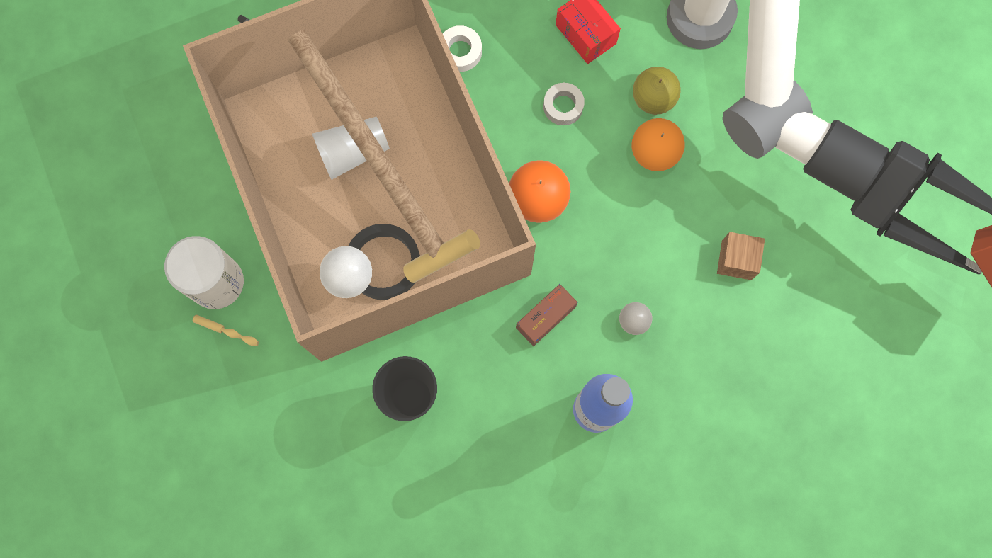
Q: depth of the cup at (344, 147)
No need to be exact. Tell me briefly.
A: It's 4 feet away.
Q: depth of the box at (587, 27)
No need to be exact. Tell me briefly.
A: It's 5 feet away.
Q: depth of the ball at (635, 318)
No need to be exact. Tell me briefly.
A: It's 4 feet away.
Q: depth of the bottle at (602, 403)
No need to be exact. Tell me briefly.
A: It's 4 feet away.
Q: depth of the spot at (46, 18)
No need to be exact. Tell me briefly.
A: It's 5 feet away.
